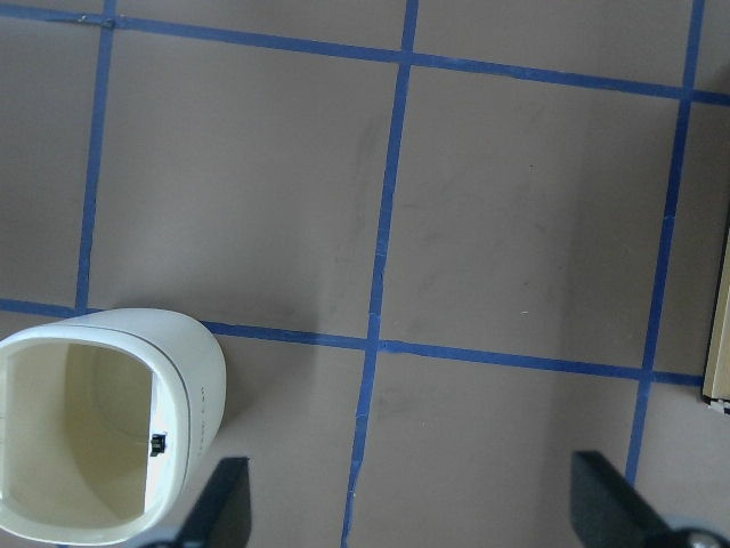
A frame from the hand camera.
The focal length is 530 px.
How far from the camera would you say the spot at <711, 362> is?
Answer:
About 0.440 meters
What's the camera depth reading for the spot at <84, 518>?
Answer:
About 0.329 meters
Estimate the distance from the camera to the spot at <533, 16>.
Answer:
About 0.425 meters
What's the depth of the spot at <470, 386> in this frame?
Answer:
About 0.446 meters
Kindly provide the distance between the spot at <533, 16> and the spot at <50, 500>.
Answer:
About 0.499 meters
